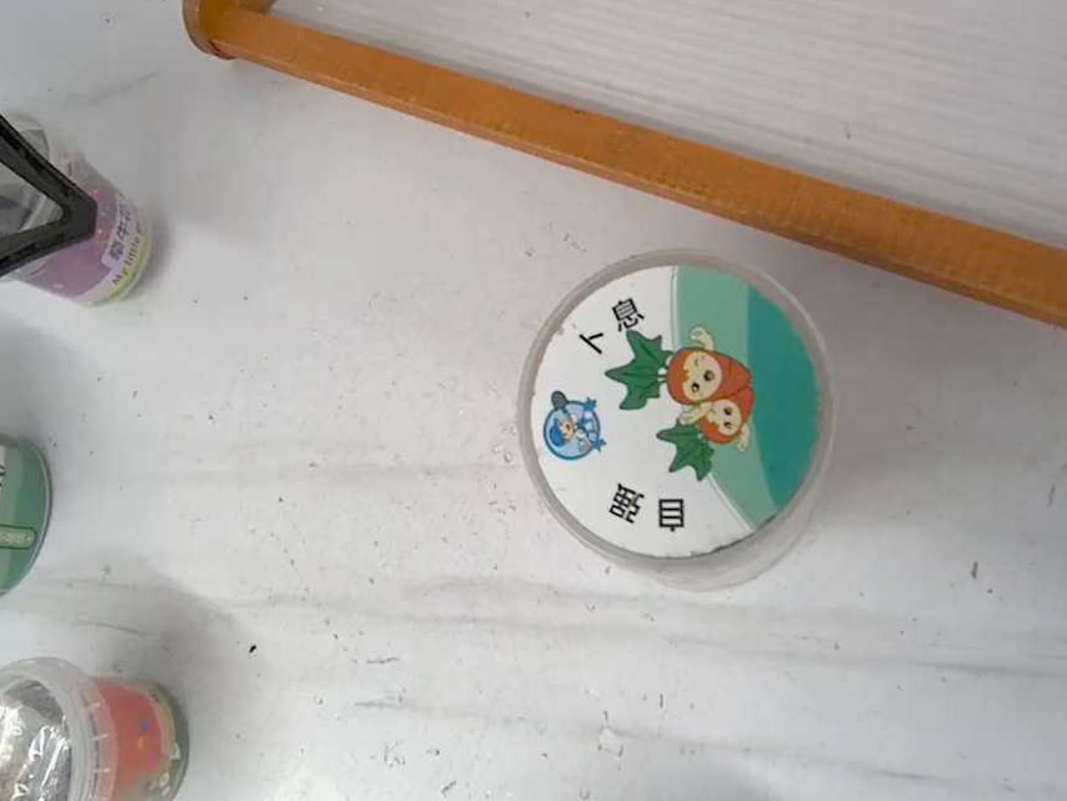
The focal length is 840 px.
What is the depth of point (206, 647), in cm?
35.1
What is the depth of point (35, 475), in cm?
39.3
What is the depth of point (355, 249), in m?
0.37
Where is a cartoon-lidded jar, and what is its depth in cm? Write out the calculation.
Position in the image: (676, 383)
Opposite edges: (626, 565), (729, 262)
Size in pixels = √((729 − 626)² + (565 − 262)²) = 320 px
True size ≈ 8.1 cm
Distance = focal length × true size ÷ size in pixels = 840 × 8.1 ÷ 320 = 21.3 cm
